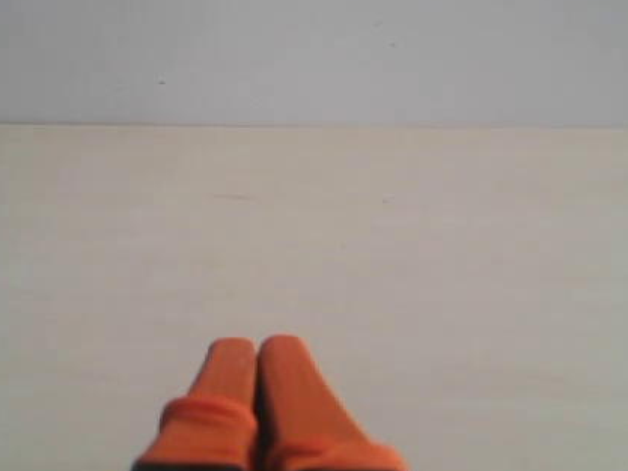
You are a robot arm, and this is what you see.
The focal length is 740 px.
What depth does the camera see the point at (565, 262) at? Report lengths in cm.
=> 51.7 centimetres
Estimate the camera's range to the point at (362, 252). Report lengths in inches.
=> 20.4 inches
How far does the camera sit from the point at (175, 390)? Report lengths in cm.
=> 39.7 centimetres
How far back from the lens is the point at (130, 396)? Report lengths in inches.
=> 15.4 inches
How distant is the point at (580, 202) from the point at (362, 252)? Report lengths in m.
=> 0.186 metres
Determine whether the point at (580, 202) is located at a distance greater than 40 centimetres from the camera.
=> yes
